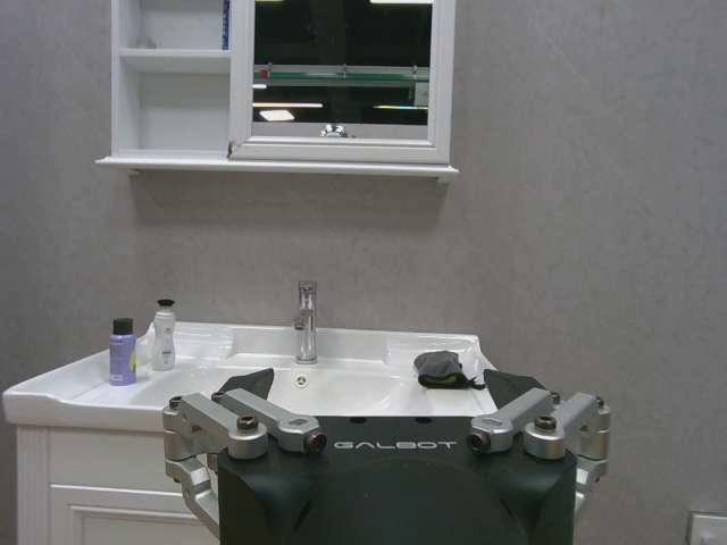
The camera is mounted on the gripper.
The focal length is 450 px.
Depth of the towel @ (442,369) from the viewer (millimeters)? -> Around 882 millimeters
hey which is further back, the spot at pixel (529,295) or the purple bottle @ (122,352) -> The spot at pixel (529,295)
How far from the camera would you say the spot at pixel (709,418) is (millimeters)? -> Around 1062 millimeters
